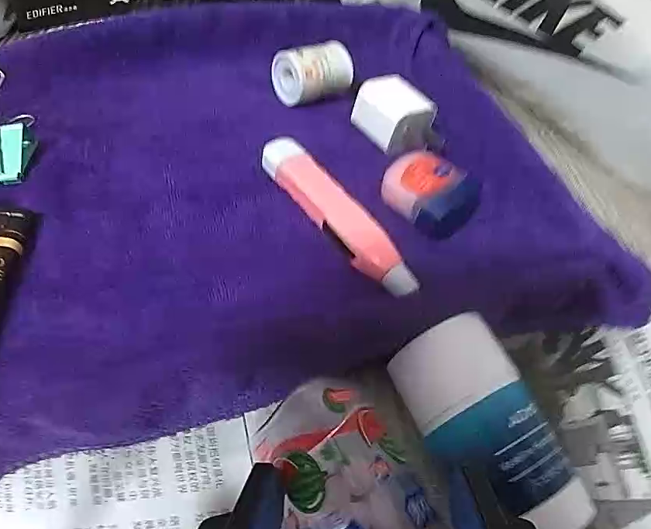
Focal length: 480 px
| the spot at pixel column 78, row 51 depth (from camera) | 214 millimeters |
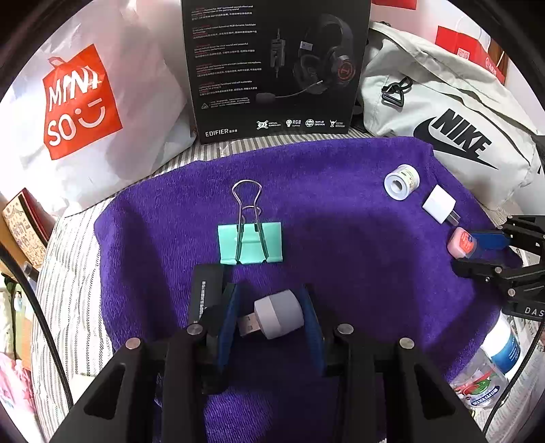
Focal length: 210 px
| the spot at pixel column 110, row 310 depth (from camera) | 84 millimeters |
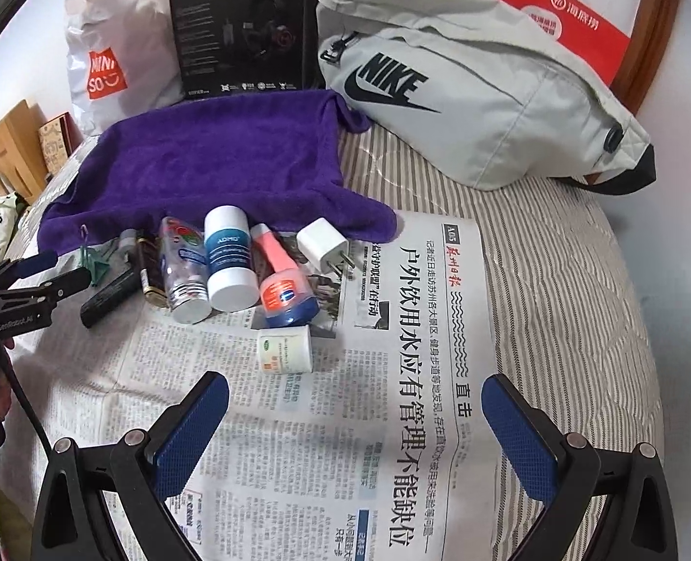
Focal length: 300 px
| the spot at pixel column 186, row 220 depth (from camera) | 217 millimeters |
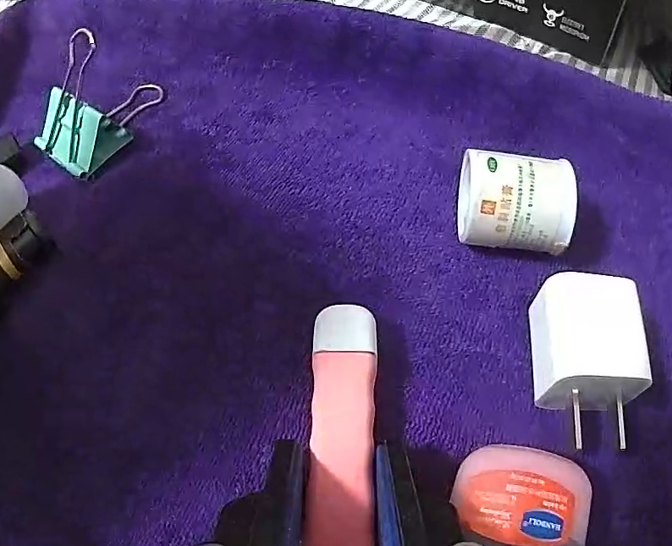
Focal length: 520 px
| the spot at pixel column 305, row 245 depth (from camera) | 158 millimeters |
